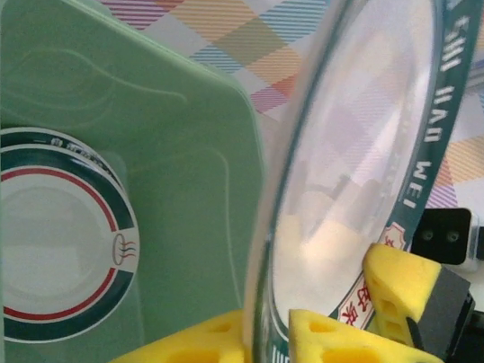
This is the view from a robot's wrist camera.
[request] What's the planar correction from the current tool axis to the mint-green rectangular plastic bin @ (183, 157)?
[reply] 9.4 cm to the left, 6.4 cm down
